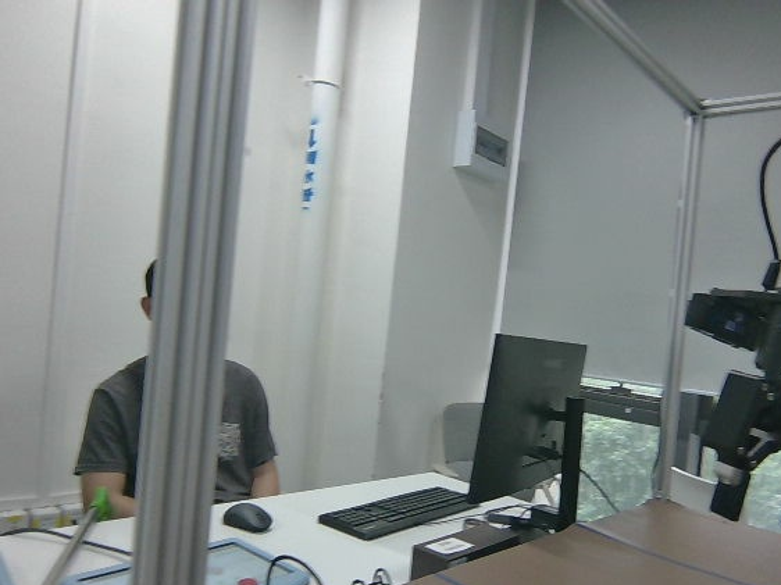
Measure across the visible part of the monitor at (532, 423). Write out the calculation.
Physical span ≈ 31.0 cm
Endpoints: (524, 490), (543, 340)
Span in pixels = √((543 − 524)² + (490 − 340)²) = 151 px
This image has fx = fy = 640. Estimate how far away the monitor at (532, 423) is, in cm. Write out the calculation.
Distance from the camera = focal length × physical span / span in pixels = 640 × 31.0 / 151 = 131.4 cm
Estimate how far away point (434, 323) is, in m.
2.691
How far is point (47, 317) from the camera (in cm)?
206.9
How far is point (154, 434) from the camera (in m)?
0.565
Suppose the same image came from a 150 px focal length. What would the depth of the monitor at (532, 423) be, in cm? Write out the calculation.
Distance from the camera = focal length × physical span / span in pixels = 150 × 31.0 / 151 = 30.8 cm
